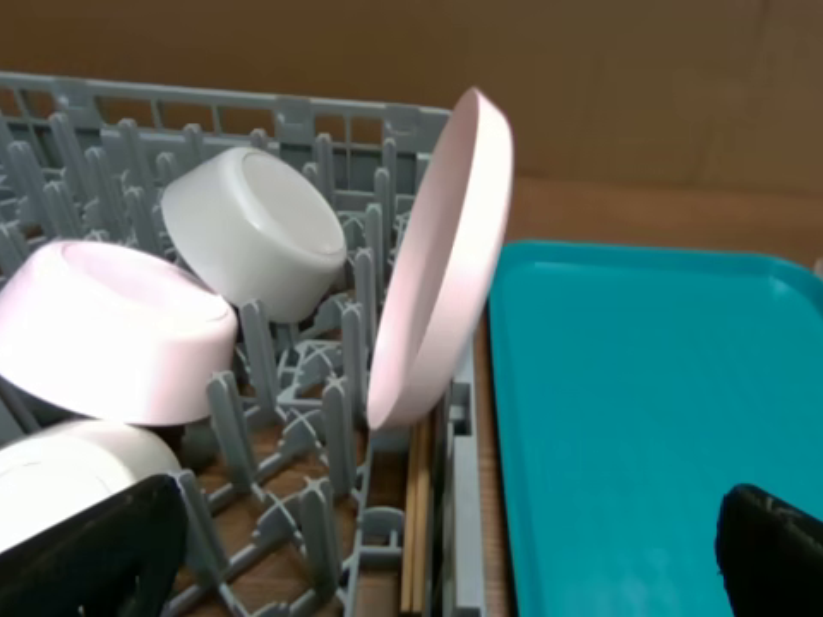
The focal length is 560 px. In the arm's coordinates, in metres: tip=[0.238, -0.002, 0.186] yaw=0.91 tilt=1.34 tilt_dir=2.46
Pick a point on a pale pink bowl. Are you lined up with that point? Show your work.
Pale pink bowl: at (103, 331)
Where the gripper would land if it went straight down: below the image
Error right in the image ≈ -0.144 m
Error up in the image ≈ 0.125 m
Image right, in the arm's axes = (cos(yaw), sin(yaw)) = (cos(0.91), sin(0.91)) = (0.614, 0.790)
Image up, in the arm's axes = (-sin(yaw), cos(yaw)) = (-0.790, 0.614)
Move = error right × image right + error up × image up = -0.144 × (0.614, 0.790) + 0.125 × (-0.790, 0.614) = (-0.187, -0.037) m
New position = tip + move = (0.238, -0.002) + (-0.187, -0.037) = (0.051, -0.039) m
Distance to move = √((-0.187)² + (-0.037)²) = 0.191 m
Lined up (within 0.02 m)? 0.191 ≥ 0.02, so no
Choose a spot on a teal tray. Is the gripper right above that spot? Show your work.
Teal tray: at (698, 377)
Where the gripper would land if it went straight down: below the image
Error right in the image ≈ 0.194 m
Error up in the image ≈ 0.227 m
Image right, in the arm's axes = (cos(yaw), sin(yaw)) = (cos(0.91), sin(0.91)) = (0.614, 0.790)
Image up, in the arm's axes = (-sin(yaw), cos(yaw)) = (-0.790, 0.614)
Move = error right × image right + error up × image up = 0.194 × (0.614, 0.790) + 0.227 × (-0.790, 0.614) = (-0.060, 0.293) m
New position = tip + move = (0.238, -0.002) + (-0.060, 0.293) = (0.178, 0.291) m
Distance to move = √((-0.060)² + 0.293²) = 0.299 m
Lined up (within 0.02 m)? 0.299 ≥ 0.02, so no
